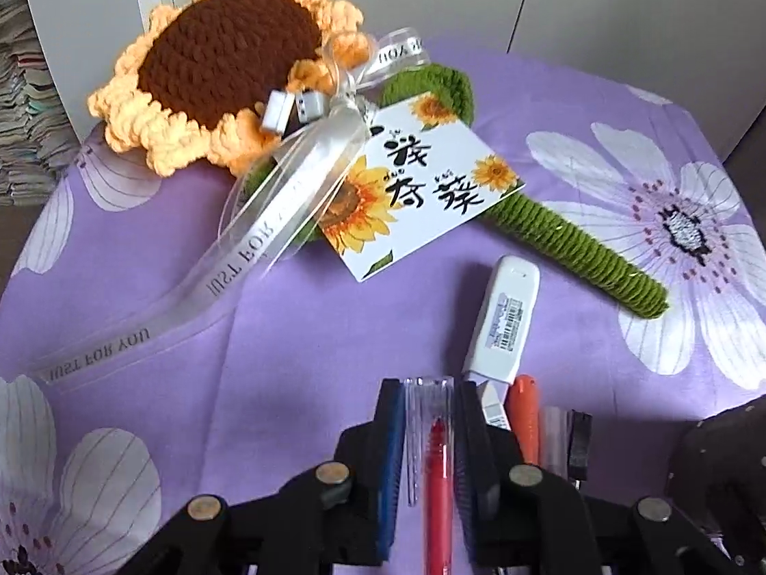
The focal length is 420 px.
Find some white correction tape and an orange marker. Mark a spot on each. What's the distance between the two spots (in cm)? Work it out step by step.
White correction tape: at (503, 320), depth ≈ 19.5 cm
Orange marker: at (525, 419), depth ≈ 17.7 cm
Gap in the image plane ≈ 4.4 cm
Depth gap = 19.5 - 17.7 = 1.8 cm
Straight-line distance = √(gap in the image plane² + depth gap²) = √(4.4² + 1.8²) = 4.8 cm
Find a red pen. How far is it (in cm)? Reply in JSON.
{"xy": [436, 553], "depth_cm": 11.9}
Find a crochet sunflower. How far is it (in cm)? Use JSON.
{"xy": [228, 74], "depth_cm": 20.2}
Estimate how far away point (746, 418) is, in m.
0.14
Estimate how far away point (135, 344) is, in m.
0.17
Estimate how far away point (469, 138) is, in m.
0.23
